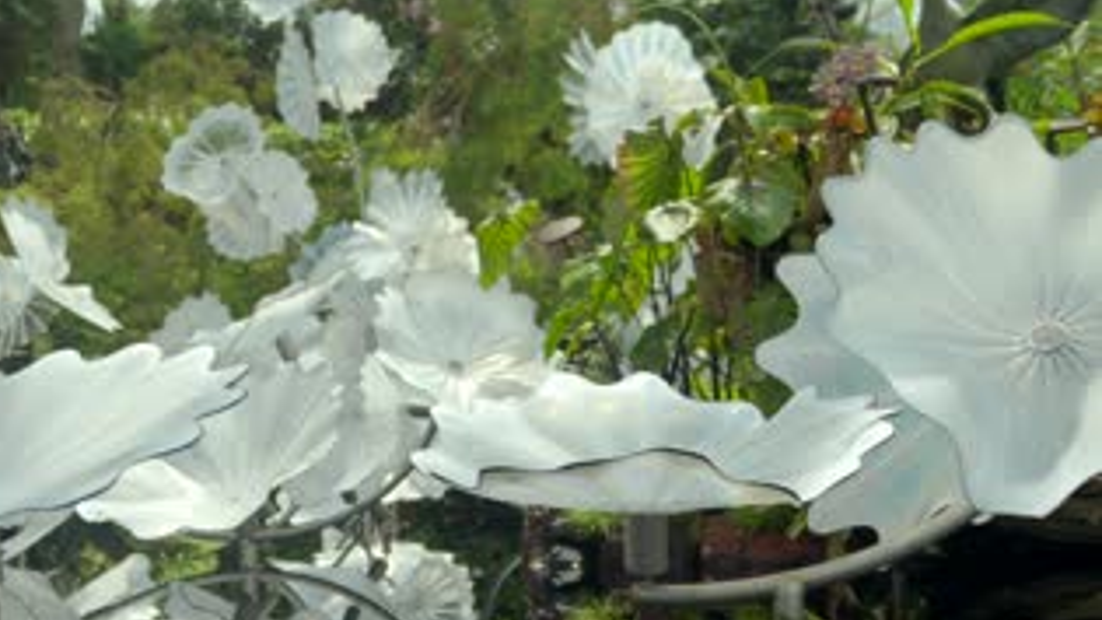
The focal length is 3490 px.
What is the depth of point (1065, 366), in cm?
353.8
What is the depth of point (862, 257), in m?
3.565
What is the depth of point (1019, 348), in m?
3.562
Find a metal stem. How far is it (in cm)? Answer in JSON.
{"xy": [809, 572], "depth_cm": 385.8}
